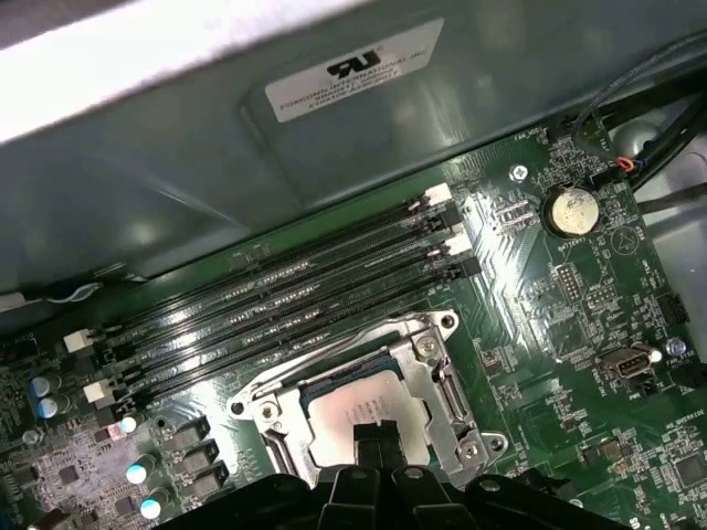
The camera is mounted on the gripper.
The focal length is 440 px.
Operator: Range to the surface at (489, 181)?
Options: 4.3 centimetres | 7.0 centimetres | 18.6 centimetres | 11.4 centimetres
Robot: 18.6 centimetres
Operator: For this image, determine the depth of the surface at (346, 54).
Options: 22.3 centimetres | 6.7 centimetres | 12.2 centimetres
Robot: 6.7 centimetres
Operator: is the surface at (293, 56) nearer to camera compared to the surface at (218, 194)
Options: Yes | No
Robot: Yes
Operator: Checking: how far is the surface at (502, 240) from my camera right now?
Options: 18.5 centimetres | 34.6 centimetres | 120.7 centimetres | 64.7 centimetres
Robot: 18.5 centimetres
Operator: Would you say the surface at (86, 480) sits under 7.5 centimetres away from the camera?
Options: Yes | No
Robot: No
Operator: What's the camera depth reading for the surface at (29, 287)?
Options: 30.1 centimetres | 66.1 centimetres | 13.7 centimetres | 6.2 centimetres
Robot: 13.7 centimetres
